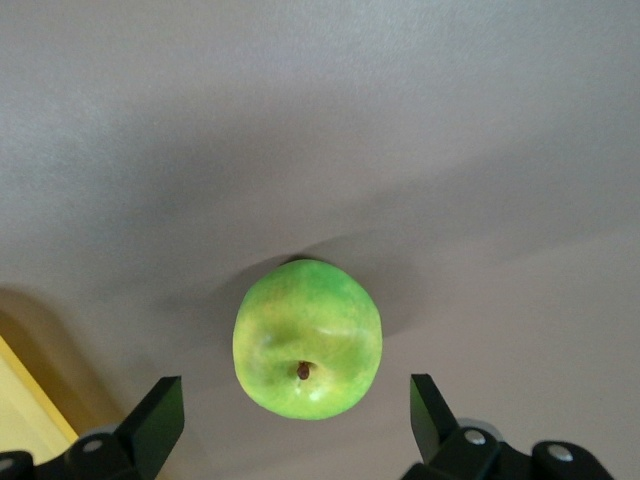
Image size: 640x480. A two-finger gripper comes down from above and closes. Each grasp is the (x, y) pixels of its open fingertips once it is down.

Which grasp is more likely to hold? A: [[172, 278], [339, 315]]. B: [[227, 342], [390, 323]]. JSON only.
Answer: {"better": "B", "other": "finger_hits_object"}

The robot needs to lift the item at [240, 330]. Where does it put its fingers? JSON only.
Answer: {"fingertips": [[225, 334], [390, 330]]}

